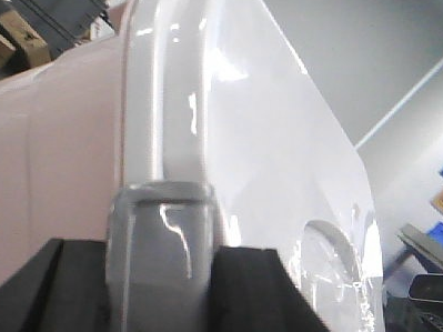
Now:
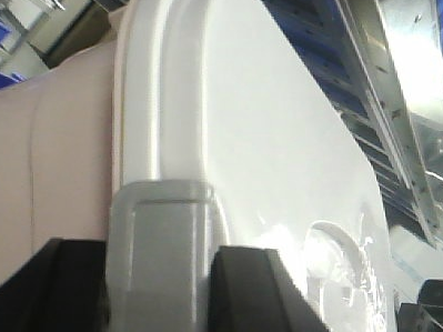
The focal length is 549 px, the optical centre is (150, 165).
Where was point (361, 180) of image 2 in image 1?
[354, 179]
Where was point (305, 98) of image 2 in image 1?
[300, 95]
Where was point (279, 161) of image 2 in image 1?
[274, 159]
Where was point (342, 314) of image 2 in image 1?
[333, 310]
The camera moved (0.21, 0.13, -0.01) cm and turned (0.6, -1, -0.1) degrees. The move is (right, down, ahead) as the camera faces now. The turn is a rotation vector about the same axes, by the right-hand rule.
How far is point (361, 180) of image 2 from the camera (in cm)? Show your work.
Same point in image 1: (354, 179)
Lens distortion: small
Corrected for the turn = (354, 179) rotated by (-0.6, 1, 0.1) degrees = (365, 185)
Shift in y = 185 − 180 = 5 px, too small to triangulate
Depth ≈ 28.4 cm
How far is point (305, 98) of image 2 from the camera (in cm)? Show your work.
Same point in image 1: (300, 95)
Lens distortion: small
Corrected for the turn = (300, 95) rotated by (-0.6, 1, 0.1) degrees = (310, 101)
Shift in x = 310 − 305 = 5 px, too small to triangulate
Depth ≈ 22.9 cm
